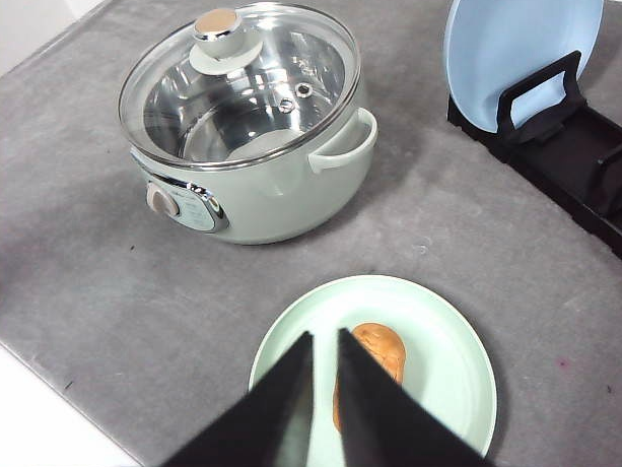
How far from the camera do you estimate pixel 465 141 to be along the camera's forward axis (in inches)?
20.95

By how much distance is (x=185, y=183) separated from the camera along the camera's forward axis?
16.16 inches

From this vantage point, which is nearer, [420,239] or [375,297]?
[375,297]

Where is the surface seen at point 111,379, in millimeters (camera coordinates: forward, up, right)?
(445, -139, -190)

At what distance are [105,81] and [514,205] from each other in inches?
24.72

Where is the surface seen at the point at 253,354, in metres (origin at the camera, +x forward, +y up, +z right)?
(0.433, -0.114, -0.054)

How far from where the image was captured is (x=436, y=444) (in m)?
0.07

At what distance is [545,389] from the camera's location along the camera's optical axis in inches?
14.57

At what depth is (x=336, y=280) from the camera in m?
0.43

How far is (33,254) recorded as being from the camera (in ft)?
1.81

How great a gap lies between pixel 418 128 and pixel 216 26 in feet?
0.88

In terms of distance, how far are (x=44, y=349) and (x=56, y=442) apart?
0.10 meters

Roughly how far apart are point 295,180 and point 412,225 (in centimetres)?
14.6

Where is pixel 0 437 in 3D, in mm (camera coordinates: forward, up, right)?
(433, -189, -289)

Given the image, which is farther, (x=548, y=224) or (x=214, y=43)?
(x=548, y=224)

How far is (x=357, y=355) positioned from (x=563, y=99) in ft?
1.69

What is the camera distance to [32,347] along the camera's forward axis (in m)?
0.48

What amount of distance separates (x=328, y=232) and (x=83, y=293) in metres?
0.27

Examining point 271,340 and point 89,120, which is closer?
point 271,340

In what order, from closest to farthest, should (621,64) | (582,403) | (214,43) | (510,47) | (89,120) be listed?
(582,403)
(214,43)
(510,47)
(621,64)
(89,120)

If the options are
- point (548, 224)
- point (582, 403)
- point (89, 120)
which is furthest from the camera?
point (89, 120)

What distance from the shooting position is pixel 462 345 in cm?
38.9

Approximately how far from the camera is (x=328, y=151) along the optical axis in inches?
15.90
